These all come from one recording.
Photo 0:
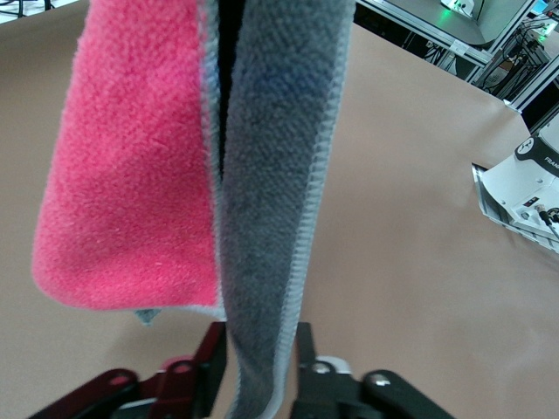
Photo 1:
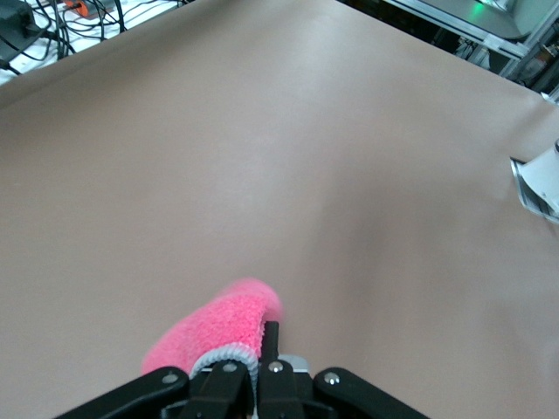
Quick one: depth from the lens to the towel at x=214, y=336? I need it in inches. 5.9 inches.
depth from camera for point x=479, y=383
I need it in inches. 16.3 inches.
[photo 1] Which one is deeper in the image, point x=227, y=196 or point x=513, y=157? Point x=513, y=157.
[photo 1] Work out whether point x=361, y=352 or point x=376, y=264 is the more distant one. Point x=376, y=264.
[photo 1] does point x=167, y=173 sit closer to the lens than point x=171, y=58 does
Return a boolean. True
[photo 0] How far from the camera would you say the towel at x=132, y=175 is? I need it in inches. 4.6 inches.
